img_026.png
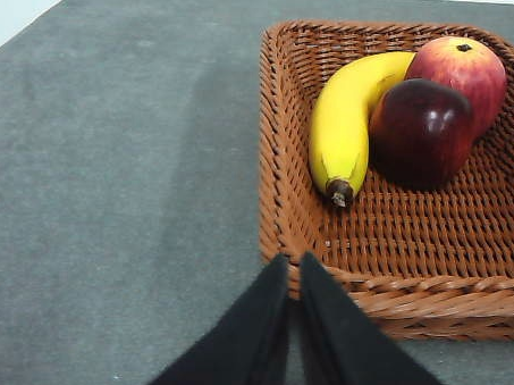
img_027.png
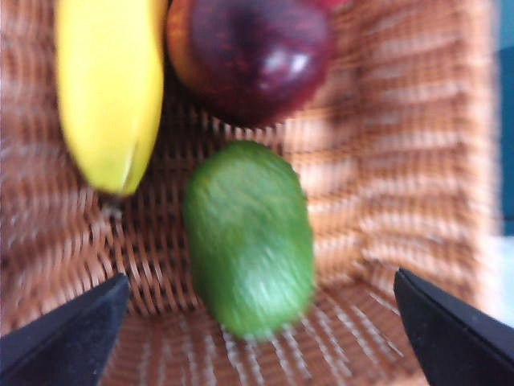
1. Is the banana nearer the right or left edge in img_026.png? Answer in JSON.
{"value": "right"}
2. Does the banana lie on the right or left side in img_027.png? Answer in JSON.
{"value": "left"}
